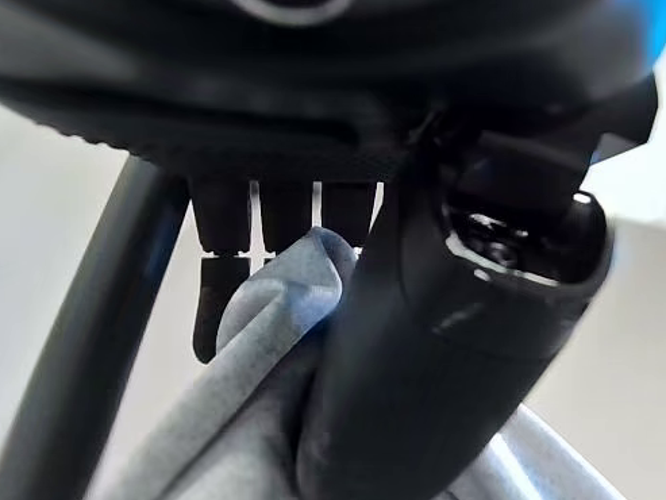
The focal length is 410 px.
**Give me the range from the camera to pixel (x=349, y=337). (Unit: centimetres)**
7.1 cm

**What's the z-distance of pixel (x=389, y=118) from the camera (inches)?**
2.3 in

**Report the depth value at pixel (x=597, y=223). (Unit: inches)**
2.4 in

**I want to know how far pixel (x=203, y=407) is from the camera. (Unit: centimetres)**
7.5 cm

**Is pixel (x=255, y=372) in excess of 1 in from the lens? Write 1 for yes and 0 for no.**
1

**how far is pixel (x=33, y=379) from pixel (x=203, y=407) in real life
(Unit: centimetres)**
2.9 cm

